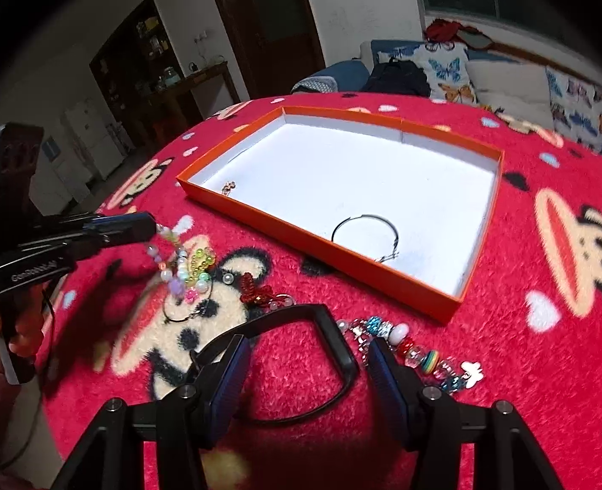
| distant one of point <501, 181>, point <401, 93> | point <401, 93> |
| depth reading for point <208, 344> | 14.1 centimetres |
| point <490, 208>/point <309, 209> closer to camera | point <490, 208> |
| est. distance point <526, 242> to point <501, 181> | 8.2 centimetres |
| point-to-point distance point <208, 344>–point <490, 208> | 21.7 centimetres |
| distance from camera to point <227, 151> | 31.0 centimetres |
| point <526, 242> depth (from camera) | 14.9 centimetres |
